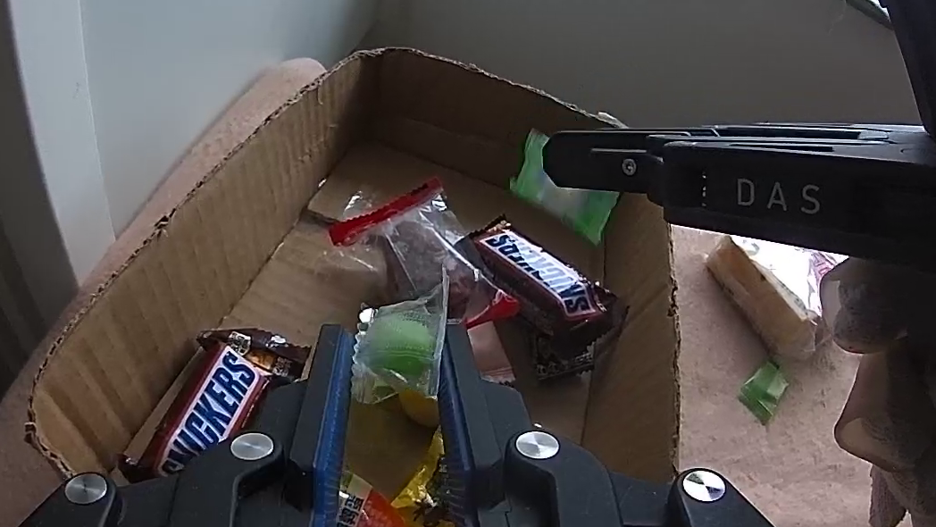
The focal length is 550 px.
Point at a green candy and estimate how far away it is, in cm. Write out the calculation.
Location: (400, 348)
Edges: (357, 337), (442, 347)
Apparent size = √((442 - 357)² + (347 - 337)²) = 86 px
Actual size ≈ 1.8 cm
Depth = focal length · actual size / apparent size = 550 · 1.8 / 86 = 11.5 cm
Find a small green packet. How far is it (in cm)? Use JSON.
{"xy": [764, 390], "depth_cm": 22.8}
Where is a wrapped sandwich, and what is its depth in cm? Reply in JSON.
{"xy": [762, 286], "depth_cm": 25.7}
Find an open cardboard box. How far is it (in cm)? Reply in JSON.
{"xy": [190, 232], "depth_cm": 18.0}
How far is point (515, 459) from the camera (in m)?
0.08
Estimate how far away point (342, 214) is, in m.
0.27
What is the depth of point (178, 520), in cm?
6.1
